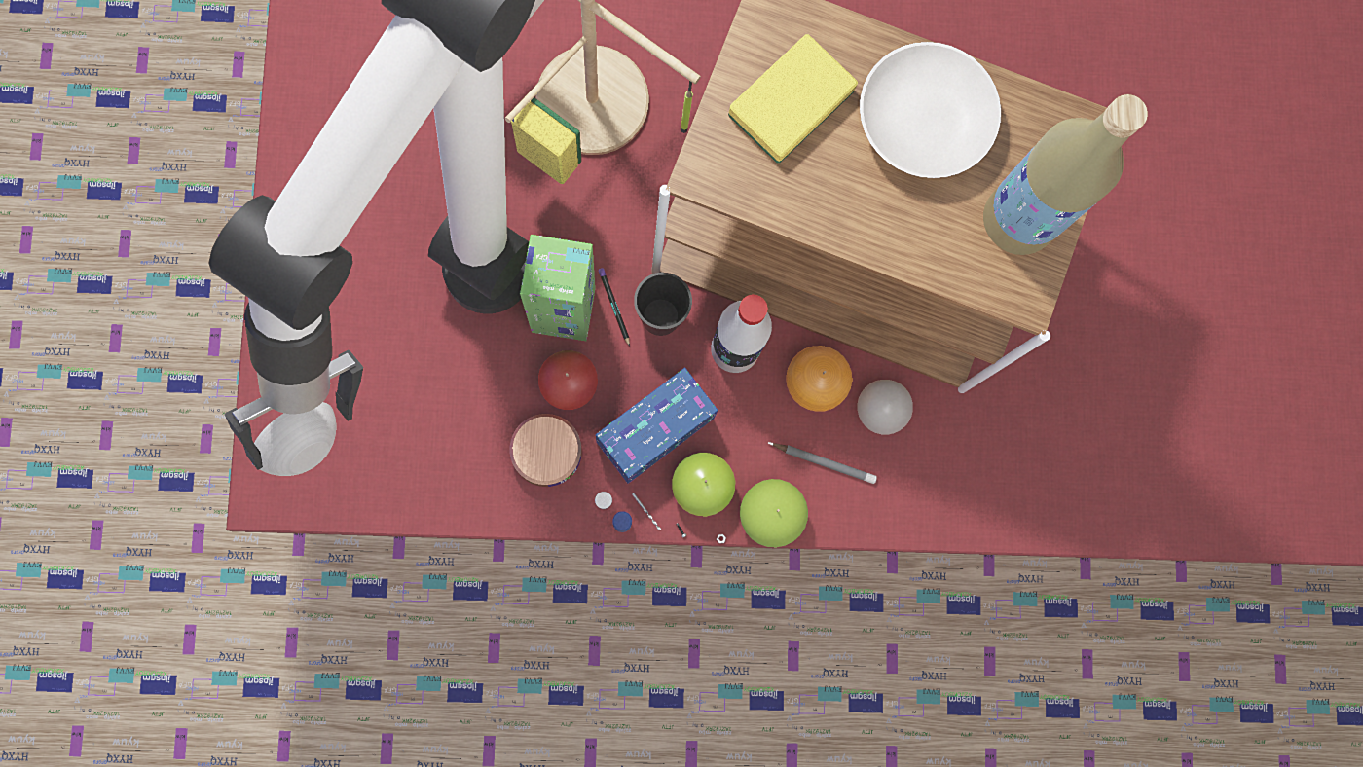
What's the z-distance of the box located at x=656, y=425 from the camera, in metres? About 1.61 metres
How far does the camera sit from the pen located at x=614, y=305, in metres? About 1.70 metres
In the actual world, the pen located at x=614, y=305 is how far from the cylinder located at x=622, y=522, in metres? About 0.27 metres
The spot at x=952, y=377 or the spot at x=1034, y=645: which one is nearer the camera? The spot at x=952, y=377
